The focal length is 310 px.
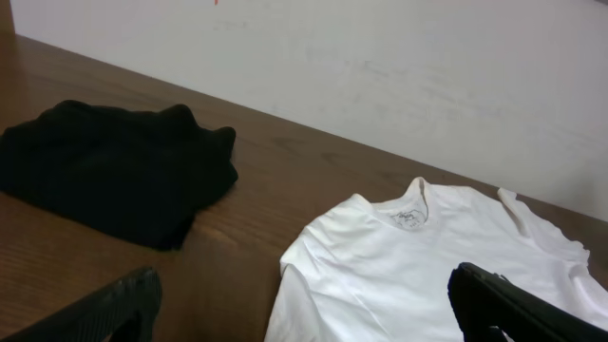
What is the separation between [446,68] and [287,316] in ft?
1.63

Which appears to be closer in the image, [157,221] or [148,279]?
[148,279]

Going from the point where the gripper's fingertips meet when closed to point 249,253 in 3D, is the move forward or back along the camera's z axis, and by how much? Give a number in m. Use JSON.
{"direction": "forward", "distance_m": 0.213}

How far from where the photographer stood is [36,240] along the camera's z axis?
251mm

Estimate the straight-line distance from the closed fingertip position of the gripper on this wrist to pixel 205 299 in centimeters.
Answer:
19.3

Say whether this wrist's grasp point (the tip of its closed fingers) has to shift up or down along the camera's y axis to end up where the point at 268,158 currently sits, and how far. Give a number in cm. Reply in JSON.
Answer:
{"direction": "up", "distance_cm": 5.4}

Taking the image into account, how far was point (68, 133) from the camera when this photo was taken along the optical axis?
0.33 meters

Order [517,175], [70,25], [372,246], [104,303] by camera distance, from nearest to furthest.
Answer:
[104,303]
[372,246]
[70,25]
[517,175]

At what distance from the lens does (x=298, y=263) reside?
12.34 inches

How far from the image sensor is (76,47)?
56.1 centimetres

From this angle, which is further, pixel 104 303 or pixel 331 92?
pixel 331 92

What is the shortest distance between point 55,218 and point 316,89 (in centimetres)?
43.6

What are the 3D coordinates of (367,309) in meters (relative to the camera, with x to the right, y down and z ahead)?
(0.058, 0.131, 0.293)

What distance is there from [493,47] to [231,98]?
1.565ft

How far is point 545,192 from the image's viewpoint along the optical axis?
2.193 ft

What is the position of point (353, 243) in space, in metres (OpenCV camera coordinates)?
(0.056, 0.085, 0.365)

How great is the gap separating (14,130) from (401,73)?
0.54 m

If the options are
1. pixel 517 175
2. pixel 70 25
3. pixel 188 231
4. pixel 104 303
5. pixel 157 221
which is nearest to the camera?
pixel 104 303

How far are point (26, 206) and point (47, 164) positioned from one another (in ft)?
0.14

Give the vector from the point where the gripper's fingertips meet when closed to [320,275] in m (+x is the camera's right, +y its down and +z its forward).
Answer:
(0.015, 0.071, 0.214)

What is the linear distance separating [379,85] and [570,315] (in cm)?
54.4

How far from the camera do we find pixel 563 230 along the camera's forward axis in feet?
1.93

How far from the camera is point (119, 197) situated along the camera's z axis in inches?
11.21

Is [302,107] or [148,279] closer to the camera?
[148,279]

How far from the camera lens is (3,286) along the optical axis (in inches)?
8.53

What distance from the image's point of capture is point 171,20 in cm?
52.8

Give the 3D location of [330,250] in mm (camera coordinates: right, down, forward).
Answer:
(26, 87, 343)
